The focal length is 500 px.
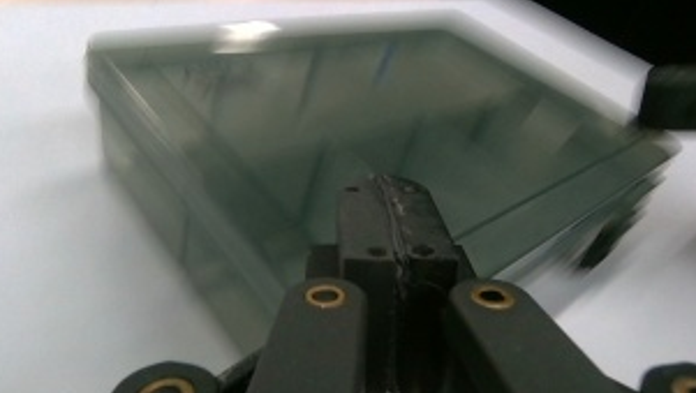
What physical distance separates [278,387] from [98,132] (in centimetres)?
17.6

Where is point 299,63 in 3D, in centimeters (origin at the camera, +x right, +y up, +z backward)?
(-2.1, 5.7, -21.5)

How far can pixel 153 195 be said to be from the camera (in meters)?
0.15

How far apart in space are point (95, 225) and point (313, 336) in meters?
0.12

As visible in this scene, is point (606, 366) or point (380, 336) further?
point (606, 366)

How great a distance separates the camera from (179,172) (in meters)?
0.13

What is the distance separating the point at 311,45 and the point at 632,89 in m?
0.33

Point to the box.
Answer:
(380, 153)

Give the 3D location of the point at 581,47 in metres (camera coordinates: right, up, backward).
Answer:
(0.219, 0.140, -0.486)

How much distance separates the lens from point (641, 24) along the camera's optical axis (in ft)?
3.18

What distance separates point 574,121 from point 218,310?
7.30 inches

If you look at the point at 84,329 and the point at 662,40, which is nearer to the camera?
the point at 84,329

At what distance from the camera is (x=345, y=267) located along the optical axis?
0.266 ft

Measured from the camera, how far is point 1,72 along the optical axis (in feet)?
0.69

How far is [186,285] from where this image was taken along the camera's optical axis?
0.502 ft

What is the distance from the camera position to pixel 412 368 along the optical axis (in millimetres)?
84

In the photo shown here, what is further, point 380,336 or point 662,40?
point 662,40

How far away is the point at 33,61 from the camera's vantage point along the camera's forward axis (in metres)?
0.22
